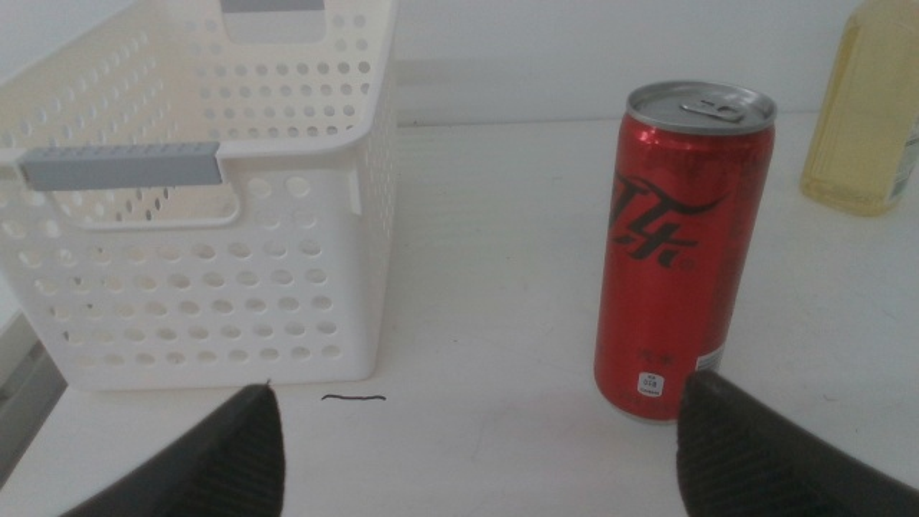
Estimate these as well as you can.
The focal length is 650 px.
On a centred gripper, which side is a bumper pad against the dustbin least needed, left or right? right
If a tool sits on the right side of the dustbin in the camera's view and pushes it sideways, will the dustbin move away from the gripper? yes
